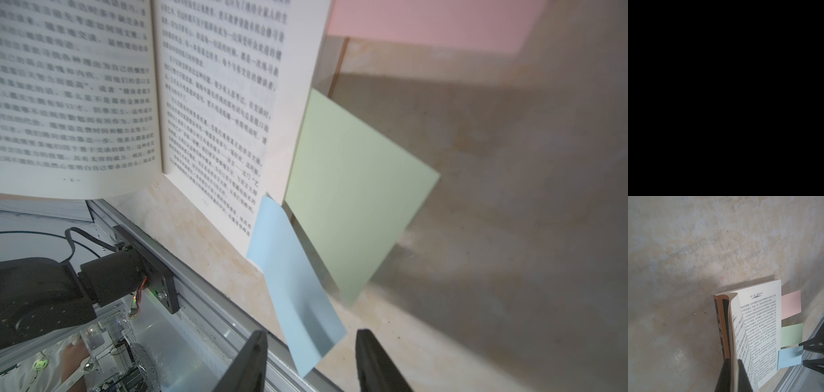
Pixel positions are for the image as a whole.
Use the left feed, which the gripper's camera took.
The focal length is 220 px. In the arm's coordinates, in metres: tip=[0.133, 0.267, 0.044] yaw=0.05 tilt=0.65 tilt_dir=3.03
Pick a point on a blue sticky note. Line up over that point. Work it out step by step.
Blue sticky note: at (288, 271)
Where the gripper would land: (348, 285)
Gap right in the picture ≈ -0.027 m
Gap up in the picture ≈ 0.006 m
Picture right, in the arm's axes = (cos(yaw), sin(yaw)) = (cos(0.05), sin(0.05)) = (0.999, 0.050)
Picture up, in the arm's axes = (-sin(yaw), cos(yaw)) = (-0.050, 0.999)
Move = gap right × picture right + gap up × picture up = -0.027 × (0.999, 0.050) + 0.006 × (-0.050, 0.999) = (-0.027, 0.005) m
New position = tip + move = (0.133, 0.267) + (-0.027, 0.005) = (0.106, 0.272) m
Distance to move = √((-0.027)² + 0.005²) = 0.027 m
Lined up already (within 0.02 m)? 0.027 ≥ 0.02, so no
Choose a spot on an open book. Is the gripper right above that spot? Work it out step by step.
Open book: at (217, 102)
Where the gripper would land: (348, 285)
Gap right in the picture ≈ -0.083 m
Gap up in the picture ≈ 0.086 m
Picture right, in the arm's axes = (cos(yaw), sin(yaw)) = (cos(0.05), sin(0.05)) = (0.999, 0.050)
Picture up, in the arm's axes = (-sin(yaw), cos(yaw)) = (-0.050, 0.999)
Move = gap right × picture right + gap up × picture up = -0.083 × (0.999, 0.050) + 0.086 × (-0.050, 0.999) = (-0.087, 0.082) m
New position = tip + move = (0.133, 0.267) + (-0.087, 0.082) = (0.046, 0.349) m
Distance to move = √((-0.087)² + 0.082²) = 0.120 m
Lined up (within 0.02 m)? 0.120 ≥ 0.02, so no
